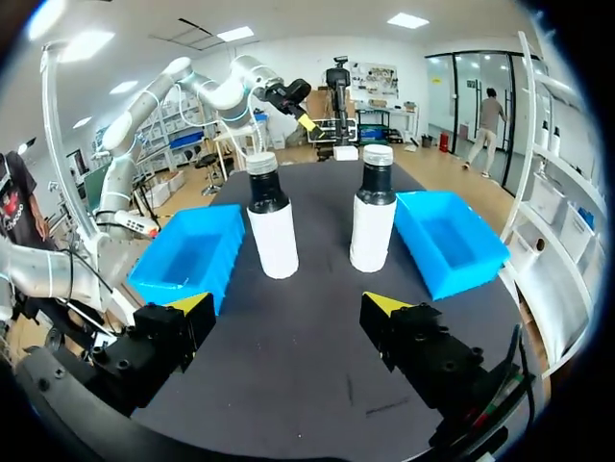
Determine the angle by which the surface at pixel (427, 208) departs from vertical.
5 degrees.
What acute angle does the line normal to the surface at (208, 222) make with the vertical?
85 degrees.
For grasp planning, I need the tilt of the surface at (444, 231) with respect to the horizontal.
2 degrees.
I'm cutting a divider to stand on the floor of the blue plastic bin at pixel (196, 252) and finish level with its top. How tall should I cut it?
7.0 centimeters.
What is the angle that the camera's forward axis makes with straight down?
53 degrees.
